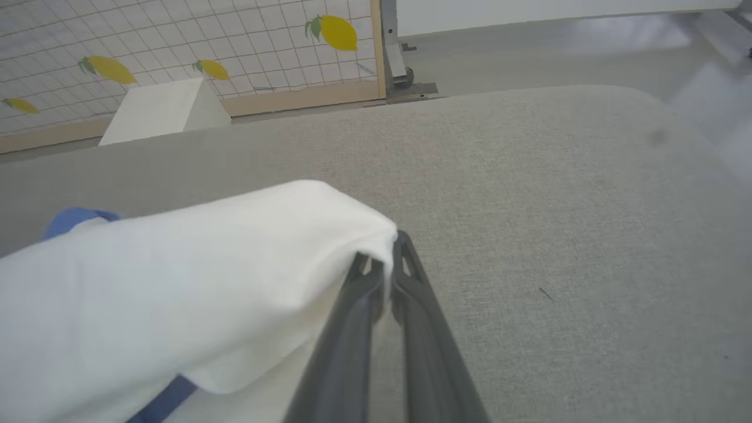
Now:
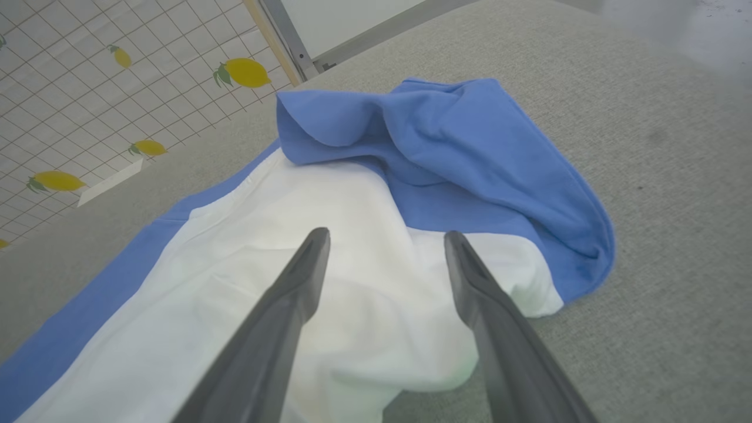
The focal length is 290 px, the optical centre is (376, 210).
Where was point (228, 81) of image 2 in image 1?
[316, 34]
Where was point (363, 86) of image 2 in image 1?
[505, 145]
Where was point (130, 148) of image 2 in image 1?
[195, 63]
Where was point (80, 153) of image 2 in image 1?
[144, 50]
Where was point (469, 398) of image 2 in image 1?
out of view
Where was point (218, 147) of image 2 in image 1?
[347, 146]
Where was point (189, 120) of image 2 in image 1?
[263, 57]
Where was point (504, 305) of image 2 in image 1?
on the gripper
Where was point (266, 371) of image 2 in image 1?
on the gripper
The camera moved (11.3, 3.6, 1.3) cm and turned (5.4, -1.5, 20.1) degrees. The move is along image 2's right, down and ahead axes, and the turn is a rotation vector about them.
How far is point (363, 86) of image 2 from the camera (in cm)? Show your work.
Same point in image 1: (505, 145)
Lens distortion: small
Without the rotation = (505, 145) rotated by (-5.4, 1.5, -20.1) degrees = (486, 131)
Parallax in x = 486 - 363 = 123 px
Pixels from centre = 486 - 376 = 110 px
Depth = (focal length · move right - pixels from centre · move ahead) / parallax = (290 · 11.3 - 110 · 1.3) / 123 = (3277 - 143) / 123 = 3134 / 123 = 25.5 cm
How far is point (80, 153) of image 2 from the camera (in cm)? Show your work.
Same point in image 1: (144, 50)
Lens distortion: too large to triangulate
Depth by eye ≈ 67.3 cm
